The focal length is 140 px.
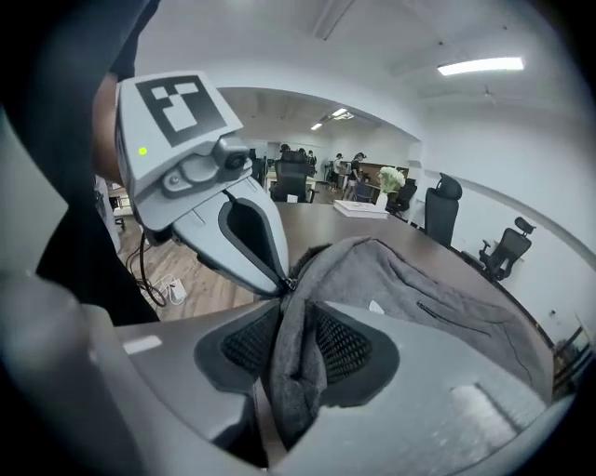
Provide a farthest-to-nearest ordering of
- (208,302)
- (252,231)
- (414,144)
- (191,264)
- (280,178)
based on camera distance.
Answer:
(414,144), (280,178), (191,264), (208,302), (252,231)

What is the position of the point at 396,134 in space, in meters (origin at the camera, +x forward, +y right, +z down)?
(2.973, 2.745, -2.746)

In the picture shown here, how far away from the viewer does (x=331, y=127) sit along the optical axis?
15.337 feet

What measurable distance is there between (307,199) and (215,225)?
6.569 ft

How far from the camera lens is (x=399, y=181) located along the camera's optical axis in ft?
2.154

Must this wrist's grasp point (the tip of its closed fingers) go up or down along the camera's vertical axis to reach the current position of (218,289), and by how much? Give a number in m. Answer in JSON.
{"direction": "down", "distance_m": 0.417}

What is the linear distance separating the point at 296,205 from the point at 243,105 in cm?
541.7

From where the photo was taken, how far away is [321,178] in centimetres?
557.4

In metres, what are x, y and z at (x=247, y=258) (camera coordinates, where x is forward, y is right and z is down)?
(0.109, -0.041, 0.021)

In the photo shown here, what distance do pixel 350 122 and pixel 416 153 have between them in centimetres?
290.8

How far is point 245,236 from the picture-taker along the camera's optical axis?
133 millimetres

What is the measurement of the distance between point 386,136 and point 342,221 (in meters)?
4.621

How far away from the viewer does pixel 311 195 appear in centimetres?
193.2

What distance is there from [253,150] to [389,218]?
1922 mm

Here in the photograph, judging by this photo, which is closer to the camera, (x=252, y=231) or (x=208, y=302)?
(x=252, y=231)

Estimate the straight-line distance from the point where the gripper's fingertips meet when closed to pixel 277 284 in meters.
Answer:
0.019

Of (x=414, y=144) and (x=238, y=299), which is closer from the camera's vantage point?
(x=238, y=299)

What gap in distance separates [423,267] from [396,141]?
175.67 inches

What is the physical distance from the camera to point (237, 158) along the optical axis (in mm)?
95

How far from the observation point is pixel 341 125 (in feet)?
14.807

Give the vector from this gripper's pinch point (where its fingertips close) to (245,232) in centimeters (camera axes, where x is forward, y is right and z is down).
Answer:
(2.7, -4.5, -5.3)

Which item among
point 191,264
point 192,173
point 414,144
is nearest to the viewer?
point 192,173

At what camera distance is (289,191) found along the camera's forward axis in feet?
6.336

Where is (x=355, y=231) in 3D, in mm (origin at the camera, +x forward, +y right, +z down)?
(488, 208, -2)

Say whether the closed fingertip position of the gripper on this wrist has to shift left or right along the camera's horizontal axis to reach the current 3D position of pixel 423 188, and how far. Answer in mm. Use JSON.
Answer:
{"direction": "right", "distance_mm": 2943}

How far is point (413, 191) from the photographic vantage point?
106.41 inches
